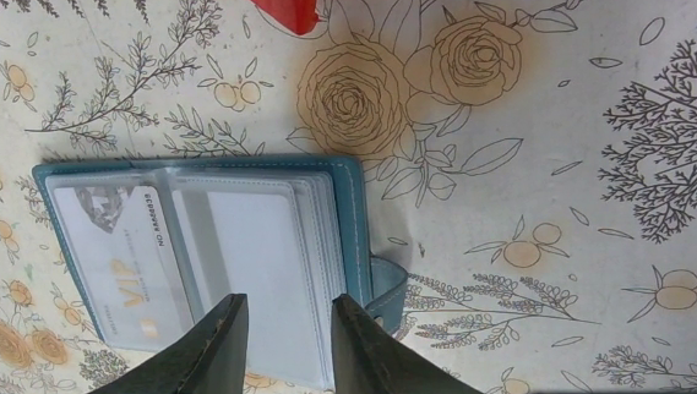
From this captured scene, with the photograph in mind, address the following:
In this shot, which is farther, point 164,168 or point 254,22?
point 164,168

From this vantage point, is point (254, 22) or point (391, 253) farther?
point (391, 253)

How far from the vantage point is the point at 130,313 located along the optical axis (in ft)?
0.80

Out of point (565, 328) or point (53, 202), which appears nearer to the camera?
point (565, 328)

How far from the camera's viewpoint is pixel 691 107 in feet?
0.51

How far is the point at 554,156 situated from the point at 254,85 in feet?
0.34

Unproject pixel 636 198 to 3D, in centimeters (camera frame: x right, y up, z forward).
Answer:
(8.6, -0.1, 16.9)

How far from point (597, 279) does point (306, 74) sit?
0.389 ft

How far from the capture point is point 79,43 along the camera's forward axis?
20.6cm

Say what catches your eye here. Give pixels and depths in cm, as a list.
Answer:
- VIP card (121, 266): 23.1 cm

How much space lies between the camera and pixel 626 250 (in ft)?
0.58

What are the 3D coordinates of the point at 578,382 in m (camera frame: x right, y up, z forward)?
(0.085, -0.069, 0.201)

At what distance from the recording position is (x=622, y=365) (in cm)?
19.3

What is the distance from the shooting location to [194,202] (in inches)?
7.98

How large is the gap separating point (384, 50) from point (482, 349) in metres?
0.12

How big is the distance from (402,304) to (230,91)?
0.342ft

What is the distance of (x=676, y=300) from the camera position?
0.18m

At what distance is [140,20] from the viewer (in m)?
0.19
